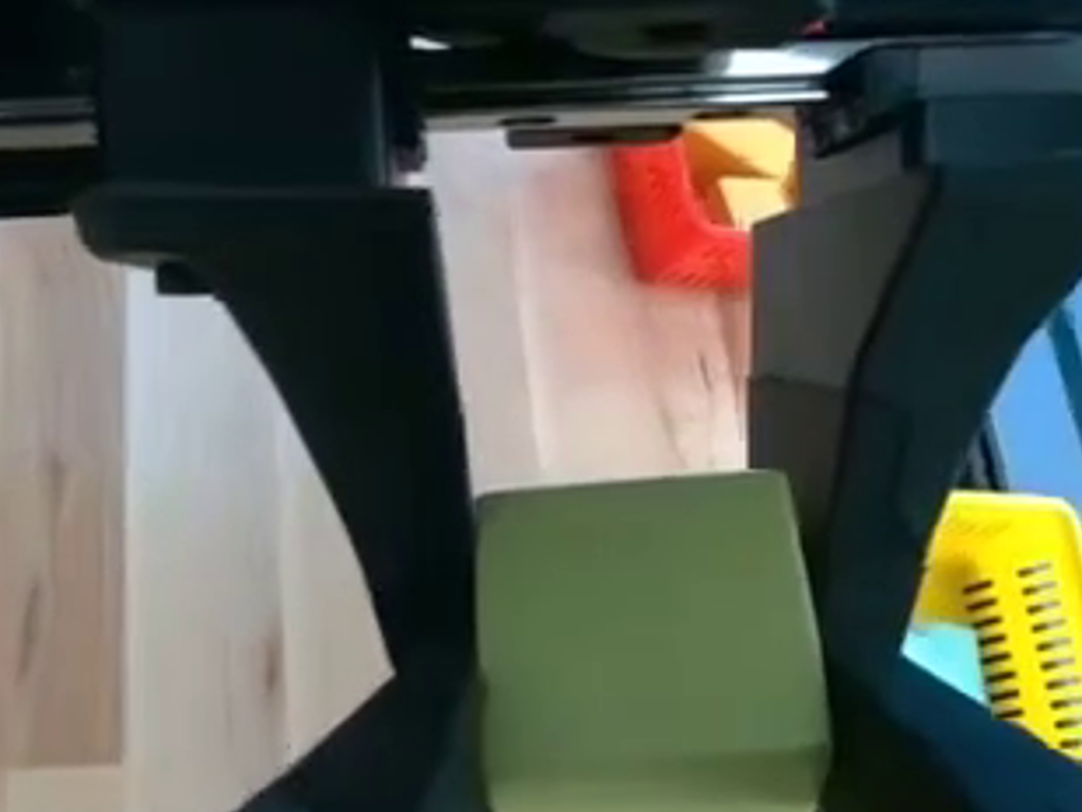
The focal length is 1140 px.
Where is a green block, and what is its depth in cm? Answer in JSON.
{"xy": [642, 589], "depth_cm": 10.1}
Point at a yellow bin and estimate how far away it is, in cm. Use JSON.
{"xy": [1010, 586], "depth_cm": 42.7}
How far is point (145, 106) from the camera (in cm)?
10.7
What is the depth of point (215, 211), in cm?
10.8
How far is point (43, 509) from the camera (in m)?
0.316
